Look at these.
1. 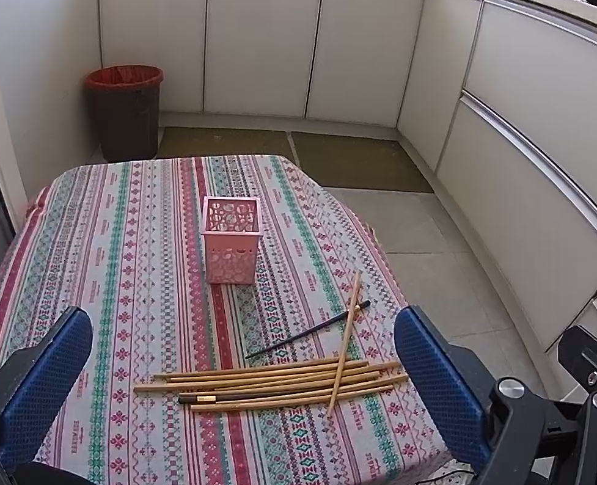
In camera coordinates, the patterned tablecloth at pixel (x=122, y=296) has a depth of 468 mm.
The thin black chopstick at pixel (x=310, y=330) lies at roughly 482 mm from the camera.
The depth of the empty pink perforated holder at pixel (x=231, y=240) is 462 mm.
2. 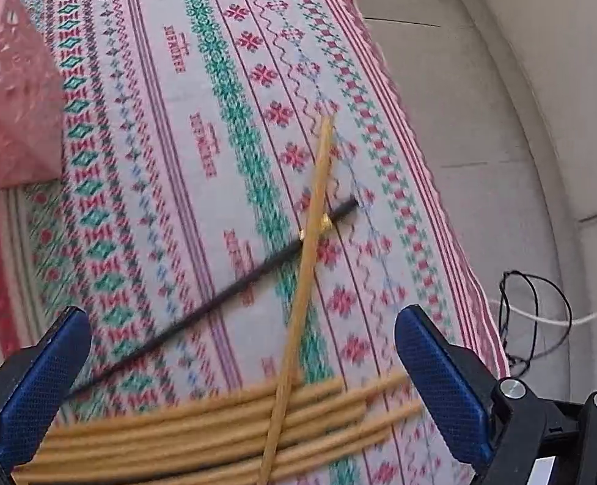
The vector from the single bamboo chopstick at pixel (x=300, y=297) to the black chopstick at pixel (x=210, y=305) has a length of 46 mm.
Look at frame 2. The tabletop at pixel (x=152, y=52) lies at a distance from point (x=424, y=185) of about 189 mm.
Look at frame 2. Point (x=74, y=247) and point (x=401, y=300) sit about 181 mm from each other.
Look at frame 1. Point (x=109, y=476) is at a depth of 291 mm.
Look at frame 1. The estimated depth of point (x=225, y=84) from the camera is 1302 mm.
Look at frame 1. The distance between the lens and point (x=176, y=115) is 1356 mm.
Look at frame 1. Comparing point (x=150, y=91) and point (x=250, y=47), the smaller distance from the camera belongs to point (x=150, y=91).
